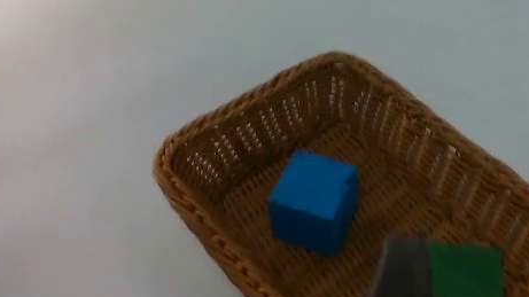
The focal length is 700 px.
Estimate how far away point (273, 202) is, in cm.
49.1
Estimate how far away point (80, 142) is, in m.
0.606
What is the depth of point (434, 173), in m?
0.542
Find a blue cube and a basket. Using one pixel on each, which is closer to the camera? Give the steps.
Blue cube: at (312, 204), depth ≈ 48.6 cm
Basket: at (433, 185), depth ≈ 54.6 cm
Comparison: 48.6 < 54.6
Closer to the camera: blue cube
